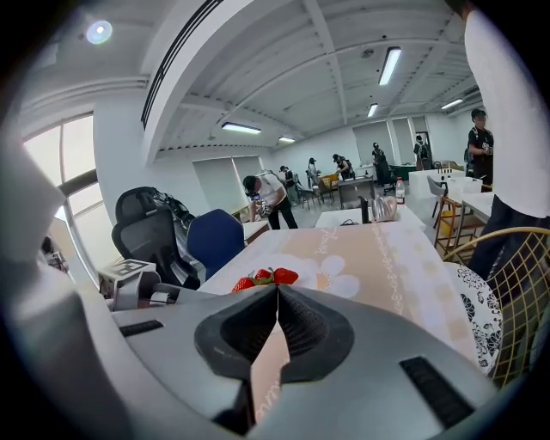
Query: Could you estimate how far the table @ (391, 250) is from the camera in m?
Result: ~0.26 meters.
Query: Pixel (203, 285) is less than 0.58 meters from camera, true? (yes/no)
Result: Yes.
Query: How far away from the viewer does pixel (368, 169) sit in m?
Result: ~3.60 meters.
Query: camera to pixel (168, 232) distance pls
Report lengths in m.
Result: ~0.76 meters.
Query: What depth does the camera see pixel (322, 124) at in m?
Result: ~3.89 meters.
